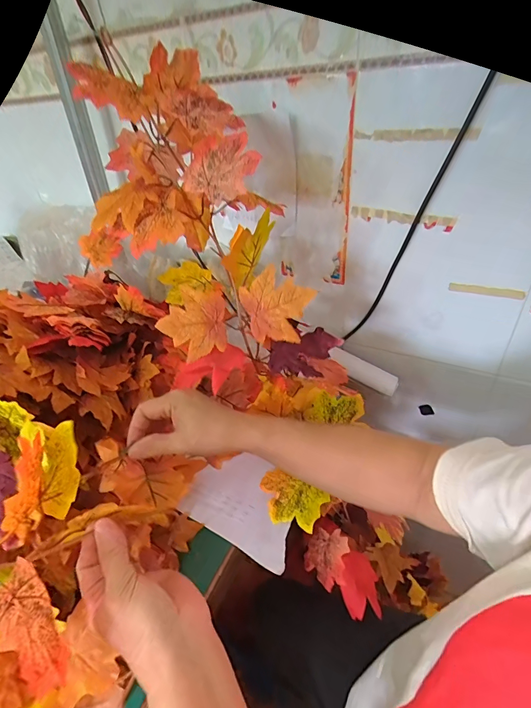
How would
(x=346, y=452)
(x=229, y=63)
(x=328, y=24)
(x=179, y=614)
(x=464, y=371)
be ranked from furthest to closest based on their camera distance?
(x=464, y=371), (x=229, y=63), (x=328, y=24), (x=346, y=452), (x=179, y=614)

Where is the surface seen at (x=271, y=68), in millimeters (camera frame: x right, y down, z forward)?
(8, -388, 501)

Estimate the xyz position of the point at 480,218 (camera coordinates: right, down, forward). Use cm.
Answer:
(28.1, -17.7, 48.3)

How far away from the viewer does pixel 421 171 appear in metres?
0.549

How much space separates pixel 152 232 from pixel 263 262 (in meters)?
0.316

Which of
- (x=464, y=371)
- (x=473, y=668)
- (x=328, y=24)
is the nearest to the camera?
(x=473, y=668)

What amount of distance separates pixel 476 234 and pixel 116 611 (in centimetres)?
58.7

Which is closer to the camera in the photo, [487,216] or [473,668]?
[473,668]

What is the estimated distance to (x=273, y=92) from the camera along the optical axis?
1.685 ft

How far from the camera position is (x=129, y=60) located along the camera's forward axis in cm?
58.6

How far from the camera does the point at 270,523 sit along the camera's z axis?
1.510ft

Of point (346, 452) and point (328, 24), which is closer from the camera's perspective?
point (346, 452)

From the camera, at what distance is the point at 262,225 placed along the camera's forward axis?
1.385 ft

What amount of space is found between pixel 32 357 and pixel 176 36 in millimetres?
501

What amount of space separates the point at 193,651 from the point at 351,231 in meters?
0.549

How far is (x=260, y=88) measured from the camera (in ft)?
1.675

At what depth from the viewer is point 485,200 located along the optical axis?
443 mm

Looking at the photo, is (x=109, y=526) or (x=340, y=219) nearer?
(x=109, y=526)

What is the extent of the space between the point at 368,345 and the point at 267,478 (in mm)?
304

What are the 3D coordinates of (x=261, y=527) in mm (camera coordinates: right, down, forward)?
(-5, 215, 456)

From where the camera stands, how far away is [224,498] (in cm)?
48.5

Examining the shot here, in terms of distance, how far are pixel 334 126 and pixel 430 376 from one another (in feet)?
1.380

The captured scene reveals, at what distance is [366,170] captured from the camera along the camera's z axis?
0.583 m
